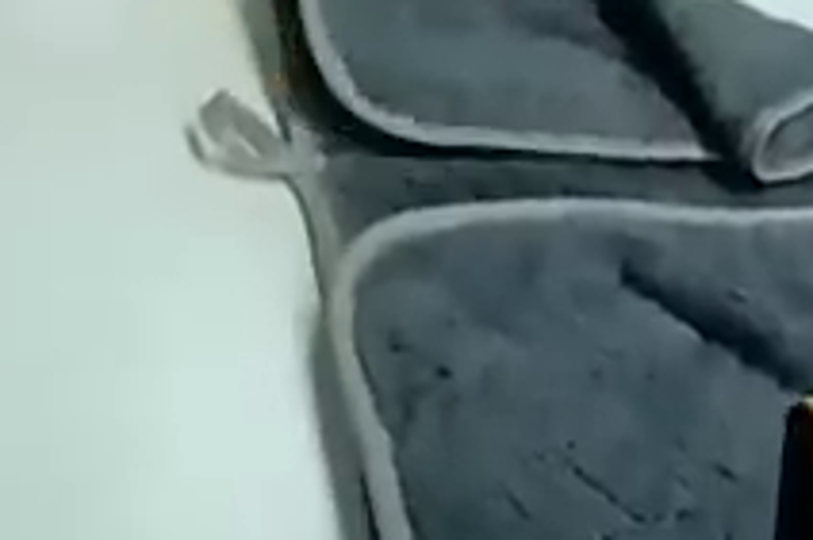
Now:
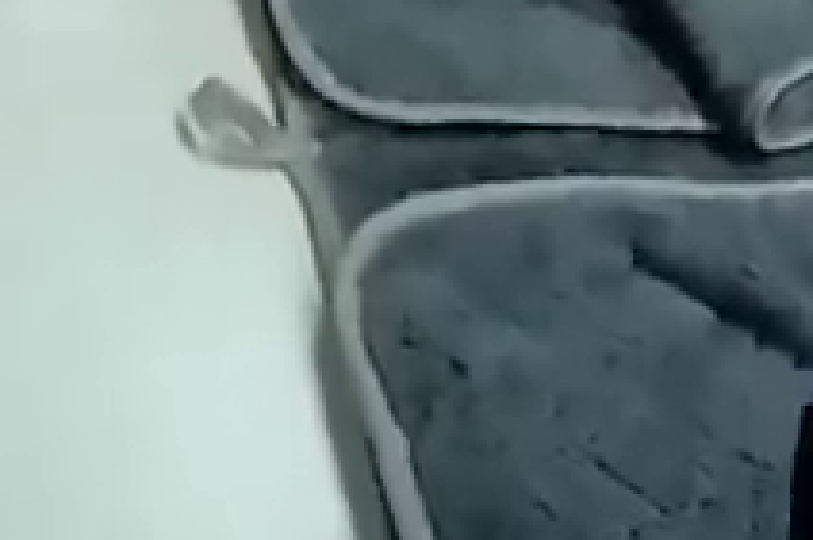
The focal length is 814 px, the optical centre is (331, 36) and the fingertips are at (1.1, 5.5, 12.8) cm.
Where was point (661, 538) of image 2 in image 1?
out of view
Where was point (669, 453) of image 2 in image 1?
[647, 465]
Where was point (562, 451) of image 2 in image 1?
[541, 456]
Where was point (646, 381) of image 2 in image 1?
[629, 395]
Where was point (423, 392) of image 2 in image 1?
[408, 394]
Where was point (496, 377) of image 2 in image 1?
[480, 383]
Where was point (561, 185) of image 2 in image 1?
[556, 206]
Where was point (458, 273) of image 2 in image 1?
[451, 285]
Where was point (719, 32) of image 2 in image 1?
[720, 64]
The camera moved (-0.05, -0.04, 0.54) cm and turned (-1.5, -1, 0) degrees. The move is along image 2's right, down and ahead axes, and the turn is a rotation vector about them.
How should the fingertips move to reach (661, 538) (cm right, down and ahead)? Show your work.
Same point in image 1: out of view, so can't triangulate
Depth ~ 14.6 cm
Right of the camera ~ 7.4 cm
Down from the camera ~ 11.3 cm
From the fingertips = (right, down, depth) - fingertips = (7.4, 11.3, 14.6) - (1.1, 5.5, 12.8) = (6.3, 5.8, 1.8) cm
Between the fingers? no
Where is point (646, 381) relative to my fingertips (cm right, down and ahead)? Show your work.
Same point in image 1: (629, 395)
Lens distortion: too large to triangulate
Depth ~ 18.6 cm
Right of the camera ~ 8.1 cm
Down from the camera ~ 8.9 cm
From the fingertips = (right, down, depth) - fingertips = (8.1, 8.9, 18.6) - (1.1, 5.5, 12.8) = (7.0, 3.4, 5.8) cm
Between the fingers? no
